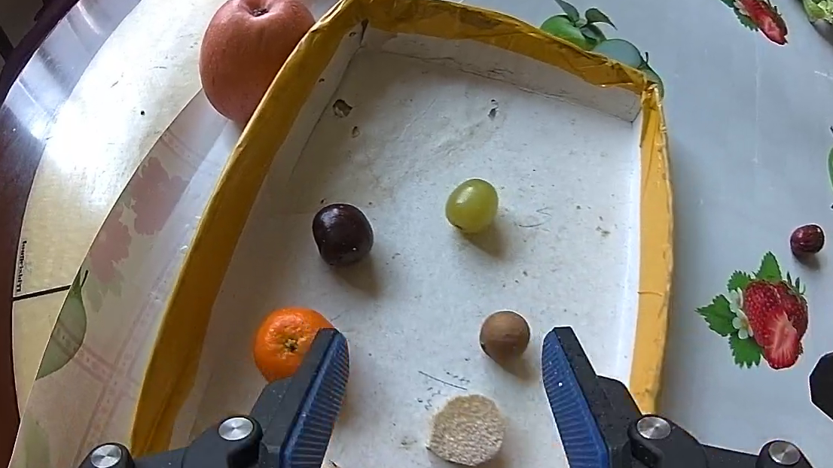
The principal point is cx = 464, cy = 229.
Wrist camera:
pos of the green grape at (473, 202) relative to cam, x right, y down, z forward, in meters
(0.013, -0.008, 0.214)

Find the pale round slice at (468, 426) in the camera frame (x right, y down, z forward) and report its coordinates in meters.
(0.010, 0.083, 0.172)

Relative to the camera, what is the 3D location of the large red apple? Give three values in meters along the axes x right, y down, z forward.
(-0.093, -0.088, 0.198)

